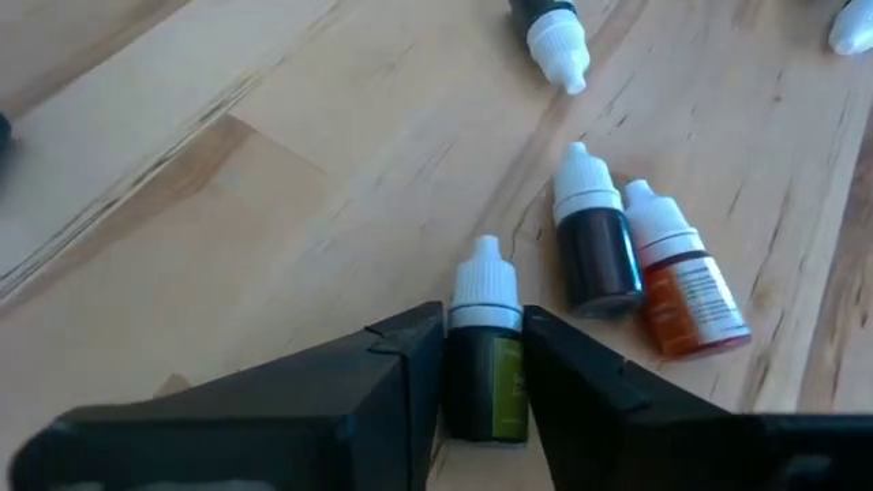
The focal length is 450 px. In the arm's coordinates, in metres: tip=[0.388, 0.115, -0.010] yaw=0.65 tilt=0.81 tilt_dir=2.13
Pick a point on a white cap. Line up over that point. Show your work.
White cap: at (484, 278)
Spot straight below the gripper: (487, 321)
Gap right in the image ≈ -0.003 m
Gap up in the image ≈ 0.004 m
Image right, in the arm's axes = (cos(yaw), sin(yaw)) = (cos(0.65), sin(0.65)) = (0.796, 0.605)
Image up, in the arm's axes = (-sin(yaw), cos(yaw)) = (-0.605, 0.796)
Move = gap right × image right + gap up × image up = -0.003 × (0.796, 0.605) + 0.004 × (-0.605, 0.796) = (-0.005, 0.001) m
Target = tip + move = (0.388, 0.115) + (-0.005, 0.001) = (0.383, 0.116) m
Distance to move = √((-0.005)² + 0.001²) = 0.005 m
Lined up to begin with (within 0.02 m)? 0.005 < 0.02, so yes
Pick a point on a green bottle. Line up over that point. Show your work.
Green bottle: at (487, 382)
Spot straight below the gripper: (487, 321)
Gap right in the image ≈ -0.003 m
Gap up in the image ≈ -0.018 m
Image right, in the arm's axes = (cos(yaw), sin(yaw)) = (cos(0.65), sin(0.65)) = (0.796, 0.605)
Image up, in the arm's axes = (-sin(yaw), cos(yaw)) = (-0.605, 0.796)
Move = gap right × image right + gap up × image up = -0.003 × (0.796, 0.605) + (-0.018) × (-0.605, 0.796) = (0.009, -0.016) m
Target = tip + move = (0.388, 0.115) + (0.009, -0.016) = (0.397, 0.099) m
Distance to move = √(0.009² + (-0.016)²) = 0.018 m
Lined up to begin with (within 0.02 m)? 0.018 < 0.02, so yes
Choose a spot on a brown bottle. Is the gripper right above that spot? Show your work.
Brown bottle: at (599, 246)
Spot straight below the gripper: (487, 321)
Gap right in the image ≈ 0.024 m
Gap up in the image ≈ 0.013 m
Image right, in the arm's axes = (cos(yaw), sin(yaw)) = (cos(0.65), sin(0.65)) = (0.796, 0.605)
Image up, in the arm's axes = (-sin(yaw), cos(yaw)) = (-0.605, 0.796)
Move = gap right × image right + gap up × image up = 0.024 × (0.796, 0.605) + 0.013 × (-0.605, 0.796) = (0.011, 0.025) m
Target = tip + move = (0.388, 0.115) + (0.011, 0.025) = (0.399, 0.140) m
Distance to move = √(0.011² + 0.025²) = 0.027 m
Lined up (within 0.02 m)? 0.027 ≥ 0.02, so no
